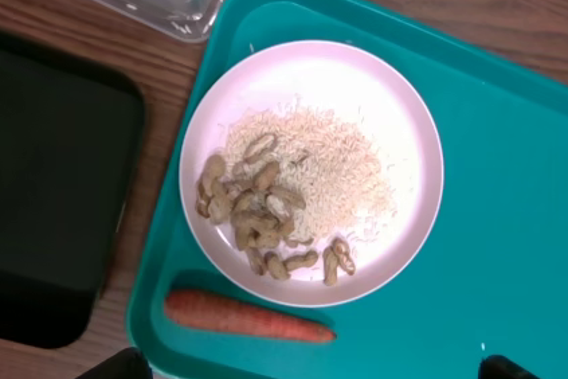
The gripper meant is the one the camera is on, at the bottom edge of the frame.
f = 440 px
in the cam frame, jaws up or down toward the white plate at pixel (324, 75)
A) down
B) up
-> B)
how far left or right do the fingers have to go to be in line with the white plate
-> Right: 0.6 centimeters.
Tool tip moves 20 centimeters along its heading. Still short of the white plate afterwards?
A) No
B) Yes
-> B)
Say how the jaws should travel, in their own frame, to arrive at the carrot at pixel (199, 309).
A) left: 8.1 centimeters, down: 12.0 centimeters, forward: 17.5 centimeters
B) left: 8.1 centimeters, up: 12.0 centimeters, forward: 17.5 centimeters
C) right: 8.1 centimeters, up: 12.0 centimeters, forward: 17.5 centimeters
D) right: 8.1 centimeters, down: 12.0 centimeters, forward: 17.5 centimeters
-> A)
